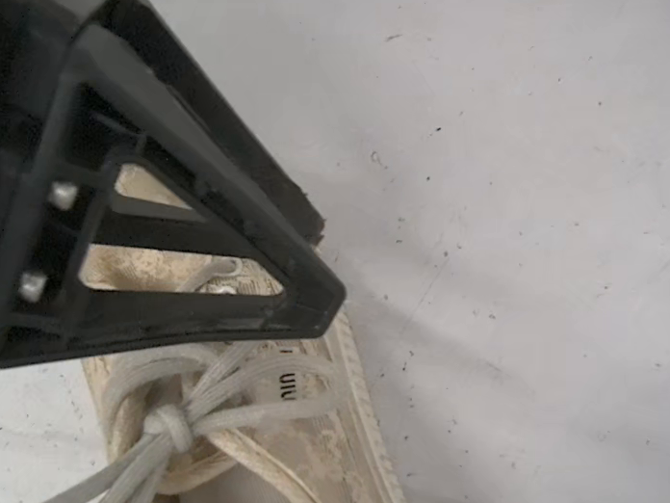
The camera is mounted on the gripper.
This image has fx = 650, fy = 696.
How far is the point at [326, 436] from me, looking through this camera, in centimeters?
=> about 18.0 centimeters
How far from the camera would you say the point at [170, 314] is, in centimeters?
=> about 14.8 centimeters
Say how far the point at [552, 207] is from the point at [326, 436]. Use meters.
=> about 0.139 meters
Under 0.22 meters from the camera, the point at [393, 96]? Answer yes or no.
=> no
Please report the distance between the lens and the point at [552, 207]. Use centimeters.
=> about 26.5 centimeters
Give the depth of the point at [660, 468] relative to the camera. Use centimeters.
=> about 21.3 centimeters
